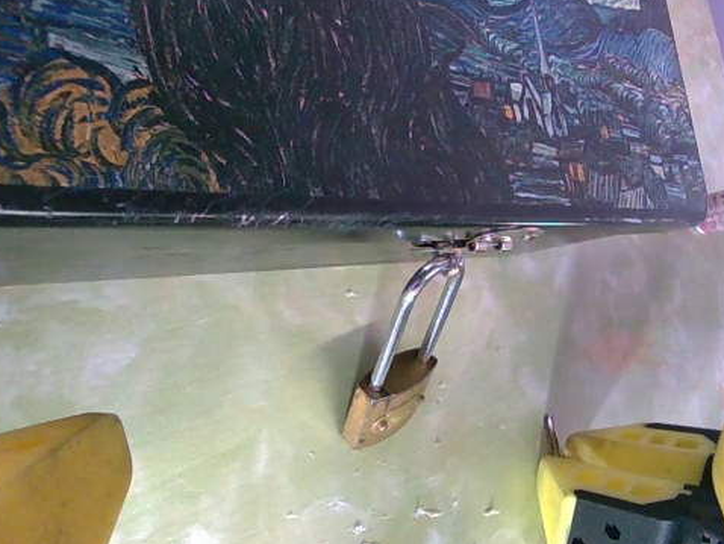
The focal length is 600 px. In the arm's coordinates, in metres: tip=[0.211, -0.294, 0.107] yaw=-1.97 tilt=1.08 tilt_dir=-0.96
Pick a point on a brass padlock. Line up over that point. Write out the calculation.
Brass padlock: at (388, 396)
Spot straight below the gripper: (174, 412)
Gap right in the picture ≈ 0.054 m
Gap up in the picture ≈ 0.006 m
Picture right, in the arm's axes = (cos(yaw), sin(yaw)) = (cos(-1.97), sin(-1.97)) = (-0.389, -0.921)
Picture up, in the arm's axes = (-sin(yaw), cos(yaw)) = (0.921, -0.389)
Move = gap right * picture right + gap up * picture up = 0.054 * (-0.389, -0.921) + 0.006 * (0.921, -0.389) = (-0.015, -0.052) m
New position = tip + move = (0.211, -0.294) + (-0.015, -0.052) = (0.196, -0.346) m
Length of the move = sqrt((-0.015)^2 + (-0.052)^2) = 0.054 m
Lined up already (within 0.02 m)? 0.054 >= 0.02, so no
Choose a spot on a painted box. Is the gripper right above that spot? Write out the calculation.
Painted box: at (347, 41)
Spot straight below the gripper: (174, 412)
Gap right in the picture ≈ -0.015 m, after correcting for the viewing angle (in raw pixels, the point is right of the landing spot)
Gap up in the picture ≈ 0.065 m
Picture right, in the arm's axes = (cos(yaw), sin(yaw)) = (cos(-1.97), sin(-1.97)) = (-0.389, -0.921)
Picture up, in the arm's axes = (-sin(yaw), cos(yaw)) = (0.921, -0.389)
Move = gap right * picture right + gap up * picture up = -0.015 * (-0.389, -0.921) + 0.065 * (0.921, -0.389) = (0.066, -0.011) m
New position = tip + move = (0.211, -0.294) + (0.066, -0.011) = (0.277, -0.305) m
Length of the move = sqrt(0.066^2 + (-0.011)^2) = 0.067 m
Lined up (within 0.02 m)? 0.067 >= 0.02, so no
